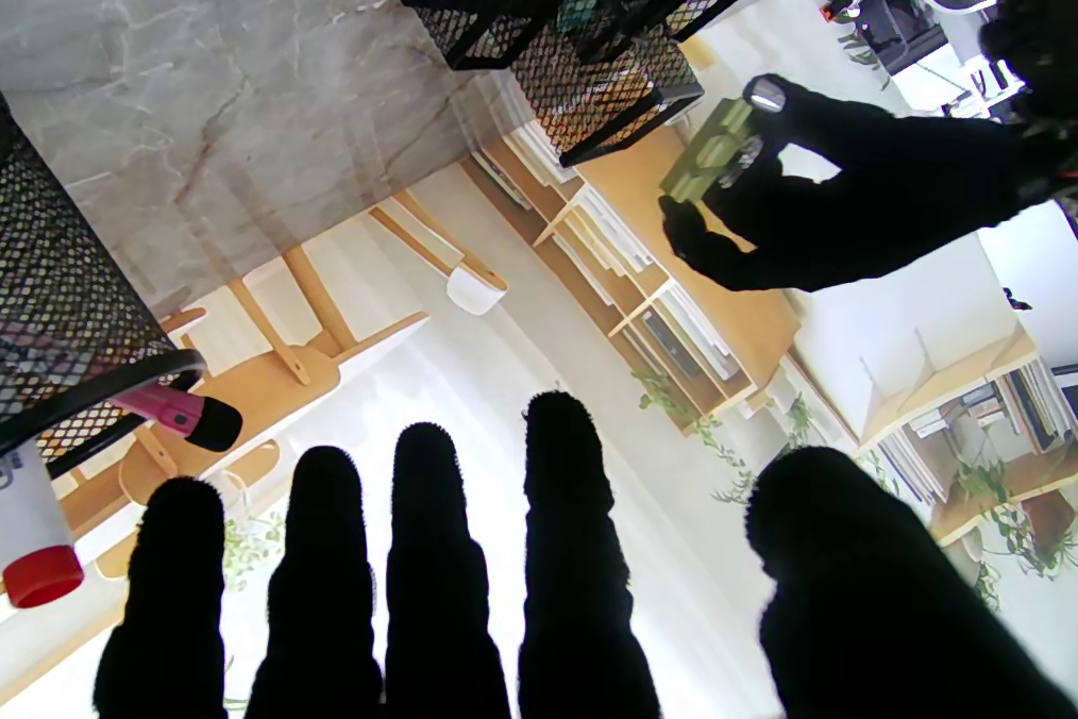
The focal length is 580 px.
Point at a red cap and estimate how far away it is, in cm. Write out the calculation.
Location: (41, 575)
Opposite edges: (31, 552), (53, 600)
Size in the image = sqrt((53 - 31)^2 + (600 - 552)^2) = 53 px
Actual size: about 1.1 cm
Distance = focal length * actual size / size in the image = 580 * 1.1 / 53 = 12.0 cm
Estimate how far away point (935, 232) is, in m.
0.27
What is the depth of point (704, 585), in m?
0.49
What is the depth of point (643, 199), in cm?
61.0
